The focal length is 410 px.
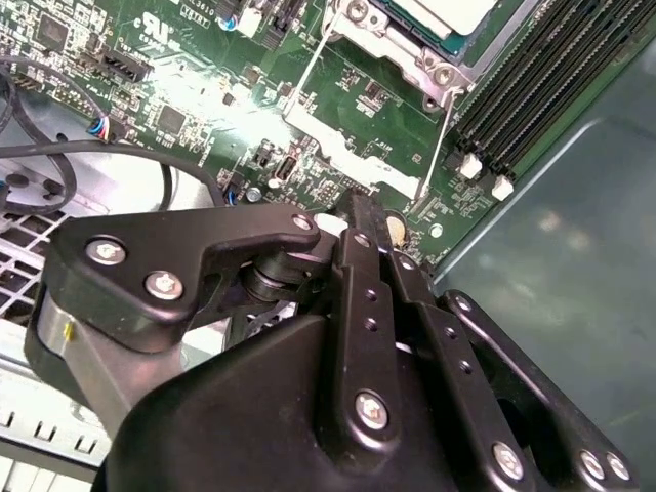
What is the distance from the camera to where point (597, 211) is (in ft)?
0.529

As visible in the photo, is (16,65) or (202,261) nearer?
(202,261)

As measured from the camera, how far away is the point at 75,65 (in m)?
0.184

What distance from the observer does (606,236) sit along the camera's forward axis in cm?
15.2

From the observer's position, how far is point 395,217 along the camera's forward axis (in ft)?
0.712

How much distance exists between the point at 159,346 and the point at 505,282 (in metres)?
0.161

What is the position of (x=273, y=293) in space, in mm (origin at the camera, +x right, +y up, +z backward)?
(-15, -14, -114)

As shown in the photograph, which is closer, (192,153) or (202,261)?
(202,261)

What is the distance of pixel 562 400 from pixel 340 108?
0.148 meters

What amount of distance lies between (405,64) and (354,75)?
0.024 metres

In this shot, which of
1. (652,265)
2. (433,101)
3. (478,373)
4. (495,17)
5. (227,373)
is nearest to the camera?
(227,373)

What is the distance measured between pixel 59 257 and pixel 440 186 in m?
0.181

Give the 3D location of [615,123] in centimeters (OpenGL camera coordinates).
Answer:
(12.5, 5.2, -17.4)

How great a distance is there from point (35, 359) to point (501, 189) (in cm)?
18.8

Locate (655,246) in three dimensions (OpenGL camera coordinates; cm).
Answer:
(11.0, -0.1, -13.4)

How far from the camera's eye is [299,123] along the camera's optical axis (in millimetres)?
143

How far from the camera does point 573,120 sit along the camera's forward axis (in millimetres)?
193

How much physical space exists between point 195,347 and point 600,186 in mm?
178

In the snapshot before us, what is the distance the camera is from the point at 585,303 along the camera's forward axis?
147 mm

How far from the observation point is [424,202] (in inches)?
8.59

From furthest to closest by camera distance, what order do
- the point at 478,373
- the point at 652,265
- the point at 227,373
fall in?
the point at 652,265
the point at 478,373
the point at 227,373

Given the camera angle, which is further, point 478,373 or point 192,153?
point 192,153

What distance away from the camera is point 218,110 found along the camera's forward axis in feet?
0.636
